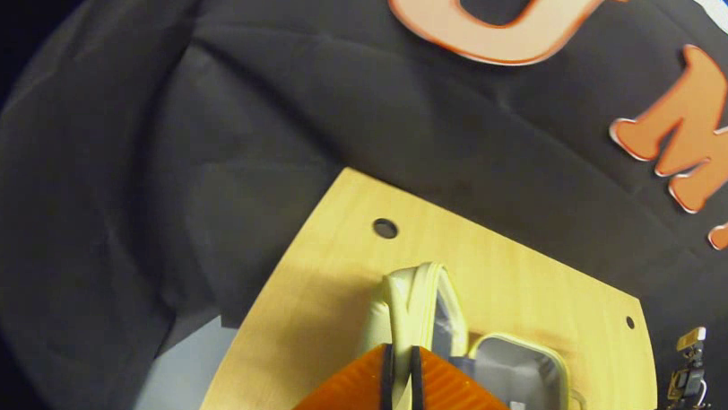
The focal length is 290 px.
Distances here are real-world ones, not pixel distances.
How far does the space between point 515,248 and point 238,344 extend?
2.309ft

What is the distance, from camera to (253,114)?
1.884 ft

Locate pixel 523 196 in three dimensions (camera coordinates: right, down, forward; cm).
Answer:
(32.8, -2.7, 53.0)

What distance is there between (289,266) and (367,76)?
0.402 meters

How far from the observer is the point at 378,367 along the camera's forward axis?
10.9cm

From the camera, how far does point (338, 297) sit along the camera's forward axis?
1.498 feet

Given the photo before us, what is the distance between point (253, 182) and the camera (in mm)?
680

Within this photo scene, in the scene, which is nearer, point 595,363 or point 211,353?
point 595,363

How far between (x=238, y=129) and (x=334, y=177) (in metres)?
0.269

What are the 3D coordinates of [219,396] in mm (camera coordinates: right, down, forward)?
(-208, 277, 263)

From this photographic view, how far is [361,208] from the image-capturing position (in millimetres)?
650

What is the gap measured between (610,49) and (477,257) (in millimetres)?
582

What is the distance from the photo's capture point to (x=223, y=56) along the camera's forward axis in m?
0.485

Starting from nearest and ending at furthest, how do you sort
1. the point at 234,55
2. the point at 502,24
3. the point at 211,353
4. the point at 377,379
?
the point at 377,379, the point at 502,24, the point at 234,55, the point at 211,353

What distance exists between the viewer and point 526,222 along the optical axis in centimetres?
57.8

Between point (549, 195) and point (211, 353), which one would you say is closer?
point (549, 195)

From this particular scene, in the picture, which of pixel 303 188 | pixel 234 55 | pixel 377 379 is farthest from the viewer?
pixel 303 188

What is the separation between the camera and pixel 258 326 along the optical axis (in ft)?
1.220

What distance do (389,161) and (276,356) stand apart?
18.22 inches

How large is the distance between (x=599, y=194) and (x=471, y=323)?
1.333 feet

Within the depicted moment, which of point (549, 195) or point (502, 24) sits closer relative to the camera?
point (502, 24)

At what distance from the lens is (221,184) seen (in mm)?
678

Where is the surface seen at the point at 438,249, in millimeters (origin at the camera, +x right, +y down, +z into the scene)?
(166, 113, 616)
